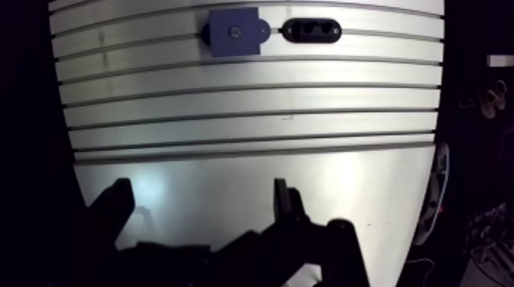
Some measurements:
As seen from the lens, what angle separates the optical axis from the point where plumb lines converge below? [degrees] 19
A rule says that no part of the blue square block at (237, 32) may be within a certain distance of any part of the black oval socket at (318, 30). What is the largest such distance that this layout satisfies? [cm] 1.6
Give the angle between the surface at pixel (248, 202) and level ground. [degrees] 0
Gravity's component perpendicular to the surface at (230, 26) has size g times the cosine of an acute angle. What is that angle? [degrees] 3
